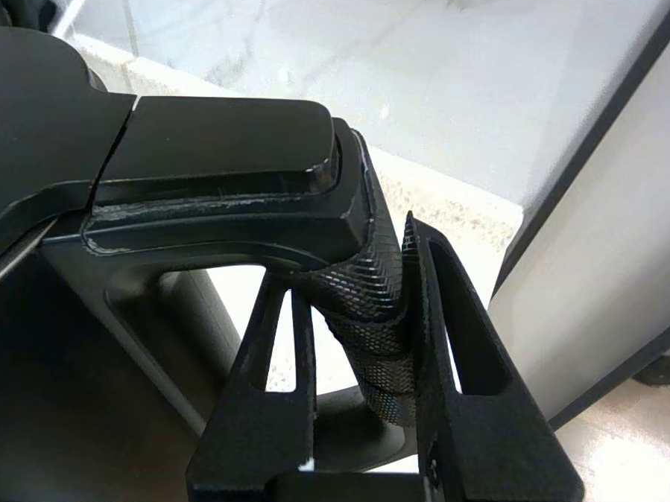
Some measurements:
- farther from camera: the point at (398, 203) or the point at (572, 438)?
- the point at (572, 438)
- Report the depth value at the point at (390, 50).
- 36.5 cm
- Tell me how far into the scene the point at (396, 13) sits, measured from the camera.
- 34.3 cm
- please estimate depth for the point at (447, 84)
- 36.5 cm
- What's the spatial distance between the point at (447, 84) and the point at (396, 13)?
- 6.3 cm
